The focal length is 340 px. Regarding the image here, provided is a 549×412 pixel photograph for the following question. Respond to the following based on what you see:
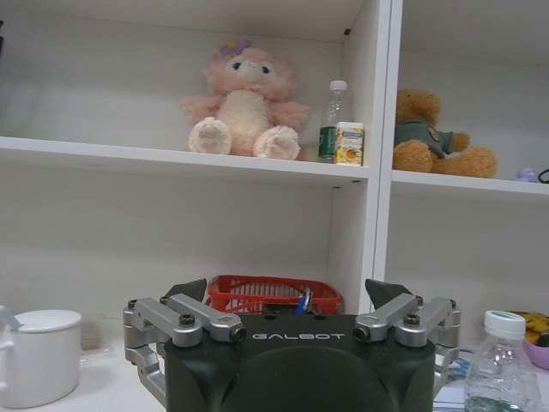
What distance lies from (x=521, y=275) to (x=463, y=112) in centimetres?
41.7

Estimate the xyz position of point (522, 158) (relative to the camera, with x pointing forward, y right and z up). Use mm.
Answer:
(810, 613, 124)

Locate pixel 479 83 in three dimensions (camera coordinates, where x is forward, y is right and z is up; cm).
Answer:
(80.3, 50.5, 30.3)

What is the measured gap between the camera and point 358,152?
1.871 ft

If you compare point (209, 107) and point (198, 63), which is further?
point (198, 63)

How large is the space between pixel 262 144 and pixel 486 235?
1.988 ft

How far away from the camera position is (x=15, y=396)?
403mm

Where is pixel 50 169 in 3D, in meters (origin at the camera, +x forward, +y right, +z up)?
(0.742, -0.490, 0.088)

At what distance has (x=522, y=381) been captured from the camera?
303 millimetres

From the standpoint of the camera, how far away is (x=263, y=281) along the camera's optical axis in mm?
754

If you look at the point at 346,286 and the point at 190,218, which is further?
the point at 190,218

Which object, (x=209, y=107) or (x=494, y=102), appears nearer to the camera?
(x=209, y=107)

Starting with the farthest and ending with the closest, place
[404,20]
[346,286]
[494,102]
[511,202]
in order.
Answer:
[494,102]
[511,202]
[404,20]
[346,286]

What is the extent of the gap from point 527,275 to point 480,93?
451 millimetres

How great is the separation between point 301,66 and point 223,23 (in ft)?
0.642

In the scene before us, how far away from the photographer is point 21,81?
0.743 meters

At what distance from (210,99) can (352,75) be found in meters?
0.289

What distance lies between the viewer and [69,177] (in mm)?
744

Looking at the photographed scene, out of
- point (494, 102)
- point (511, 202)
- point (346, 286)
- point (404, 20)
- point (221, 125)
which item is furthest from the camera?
point (494, 102)

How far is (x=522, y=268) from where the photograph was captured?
0.803m

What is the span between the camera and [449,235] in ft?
2.606

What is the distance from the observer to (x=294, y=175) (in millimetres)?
577

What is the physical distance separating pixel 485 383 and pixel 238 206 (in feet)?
1.810
